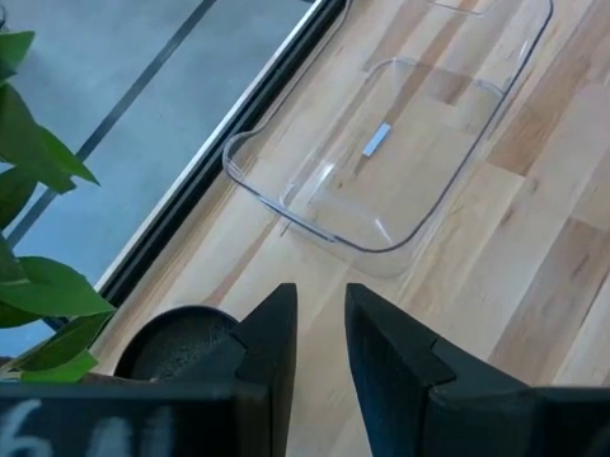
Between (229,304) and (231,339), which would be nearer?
(231,339)

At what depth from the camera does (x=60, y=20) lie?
2221 millimetres

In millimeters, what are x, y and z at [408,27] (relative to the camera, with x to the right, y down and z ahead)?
(118, -231, 477)

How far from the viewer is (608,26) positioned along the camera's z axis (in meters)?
0.417

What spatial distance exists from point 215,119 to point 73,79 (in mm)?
924

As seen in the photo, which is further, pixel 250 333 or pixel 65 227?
pixel 65 227

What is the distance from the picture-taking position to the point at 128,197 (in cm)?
161.8

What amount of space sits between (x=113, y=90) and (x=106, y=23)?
0.501m

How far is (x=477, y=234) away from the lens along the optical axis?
369 millimetres

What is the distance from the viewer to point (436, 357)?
68mm

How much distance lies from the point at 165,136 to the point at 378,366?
1764 mm

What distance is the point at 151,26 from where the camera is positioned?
1.995m

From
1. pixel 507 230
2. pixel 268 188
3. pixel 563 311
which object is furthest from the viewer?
pixel 268 188

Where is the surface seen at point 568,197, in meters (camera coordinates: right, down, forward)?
(0.227, -0.027, 0.362)

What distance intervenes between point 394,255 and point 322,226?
75 mm

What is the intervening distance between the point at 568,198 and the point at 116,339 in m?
0.447

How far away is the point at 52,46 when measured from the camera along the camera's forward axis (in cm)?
215.1

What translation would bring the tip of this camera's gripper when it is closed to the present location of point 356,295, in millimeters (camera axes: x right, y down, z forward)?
(7, -4, -11)

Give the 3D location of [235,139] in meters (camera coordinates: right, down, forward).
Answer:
(-0.078, -0.101, 0.461)

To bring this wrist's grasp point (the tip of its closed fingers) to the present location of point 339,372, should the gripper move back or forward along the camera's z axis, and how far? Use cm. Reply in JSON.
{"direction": "forward", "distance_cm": 24.2}

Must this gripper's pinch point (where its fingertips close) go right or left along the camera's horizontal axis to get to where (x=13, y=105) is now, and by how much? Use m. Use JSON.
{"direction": "left", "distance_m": 0.062}

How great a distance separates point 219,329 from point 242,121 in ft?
0.844

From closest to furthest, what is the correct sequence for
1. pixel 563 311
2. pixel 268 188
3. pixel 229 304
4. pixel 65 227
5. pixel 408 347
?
pixel 408 347 < pixel 563 311 < pixel 229 304 < pixel 268 188 < pixel 65 227

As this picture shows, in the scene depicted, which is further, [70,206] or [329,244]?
[70,206]

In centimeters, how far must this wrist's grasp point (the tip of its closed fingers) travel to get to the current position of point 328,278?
27.7

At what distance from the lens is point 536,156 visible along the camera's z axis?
0.383m

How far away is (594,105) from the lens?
0.389m
